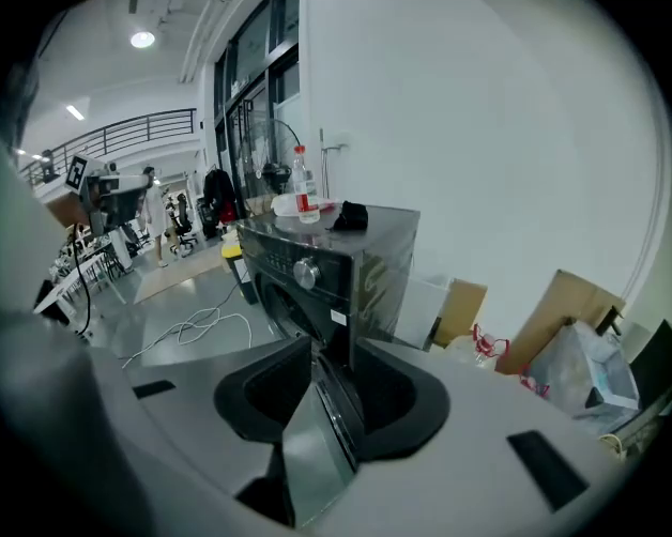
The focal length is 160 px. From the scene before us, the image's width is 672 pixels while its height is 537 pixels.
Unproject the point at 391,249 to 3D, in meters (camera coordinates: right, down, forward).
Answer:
(0.142, -0.048, 0.401)

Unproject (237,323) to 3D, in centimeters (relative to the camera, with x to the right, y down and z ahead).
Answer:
(-80.8, 45.9, 117.2)

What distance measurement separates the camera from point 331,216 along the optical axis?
0.51 meters

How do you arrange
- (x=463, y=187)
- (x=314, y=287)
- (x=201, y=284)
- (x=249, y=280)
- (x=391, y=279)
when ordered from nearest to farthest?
(x=314, y=287) < (x=391, y=279) < (x=463, y=187) < (x=249, y=280) < (x=201, y=284)

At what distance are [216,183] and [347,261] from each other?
138.61 inches

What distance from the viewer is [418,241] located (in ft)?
2.84

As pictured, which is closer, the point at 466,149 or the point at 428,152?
the point at 466,149

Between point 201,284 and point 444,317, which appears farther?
point 201,284

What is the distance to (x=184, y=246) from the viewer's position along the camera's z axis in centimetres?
277.8

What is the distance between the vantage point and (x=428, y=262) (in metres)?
0.88

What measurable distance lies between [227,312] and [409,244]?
1506 mm

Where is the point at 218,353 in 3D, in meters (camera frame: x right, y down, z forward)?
(-0.825, 0.613, 0.926)

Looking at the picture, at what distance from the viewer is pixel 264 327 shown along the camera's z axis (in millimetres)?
1155

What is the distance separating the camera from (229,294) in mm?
1481

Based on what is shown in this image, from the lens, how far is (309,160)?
3.524 ft

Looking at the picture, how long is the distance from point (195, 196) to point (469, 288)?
6.01 metres

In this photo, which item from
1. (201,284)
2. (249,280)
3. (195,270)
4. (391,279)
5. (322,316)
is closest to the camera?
(322,316)

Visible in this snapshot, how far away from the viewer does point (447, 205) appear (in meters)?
0.69

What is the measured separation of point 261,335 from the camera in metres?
1.10

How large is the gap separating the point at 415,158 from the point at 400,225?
21.82 inches

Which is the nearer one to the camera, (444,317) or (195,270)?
(444,317)

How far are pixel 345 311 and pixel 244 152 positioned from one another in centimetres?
302.9

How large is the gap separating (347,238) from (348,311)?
0.503 ft
